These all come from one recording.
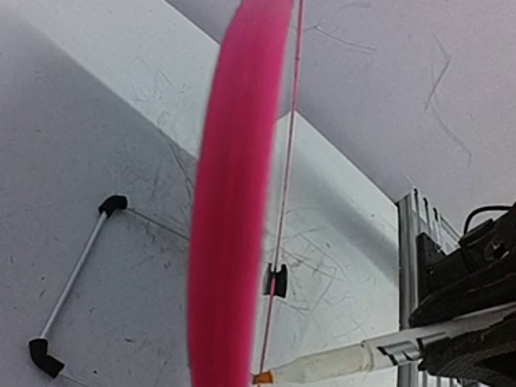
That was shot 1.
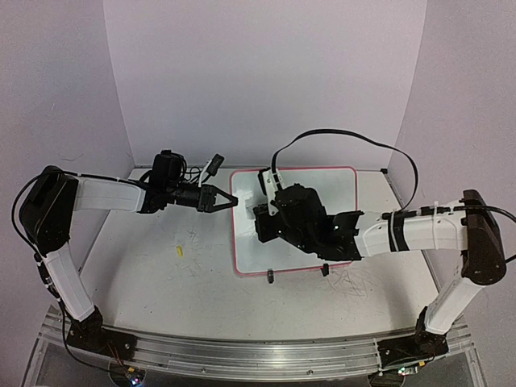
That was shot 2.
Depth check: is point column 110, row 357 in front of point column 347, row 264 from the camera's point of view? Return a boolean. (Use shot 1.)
true

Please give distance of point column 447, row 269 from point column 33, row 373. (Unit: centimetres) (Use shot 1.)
52.4 centimetres

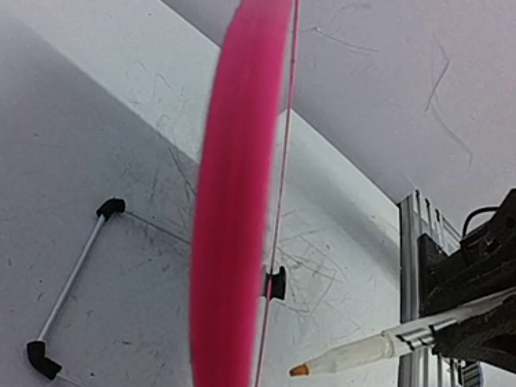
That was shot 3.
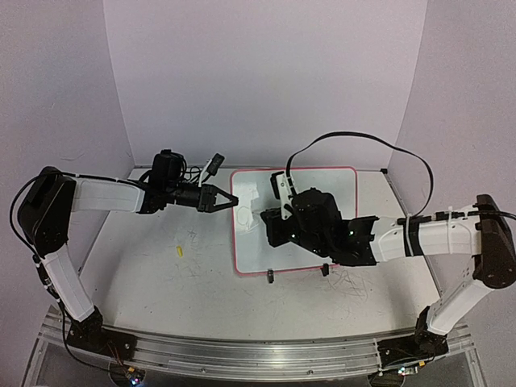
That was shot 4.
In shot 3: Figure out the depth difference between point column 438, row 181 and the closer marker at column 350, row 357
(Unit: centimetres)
59.9 centimetres

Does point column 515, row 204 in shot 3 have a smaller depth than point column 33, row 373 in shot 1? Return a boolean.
true

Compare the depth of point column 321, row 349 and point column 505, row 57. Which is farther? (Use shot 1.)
point column 505, row 57

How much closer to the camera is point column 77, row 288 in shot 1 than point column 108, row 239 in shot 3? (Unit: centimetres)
4.5 centimetres

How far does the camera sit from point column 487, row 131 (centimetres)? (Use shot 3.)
67.6 centimetres

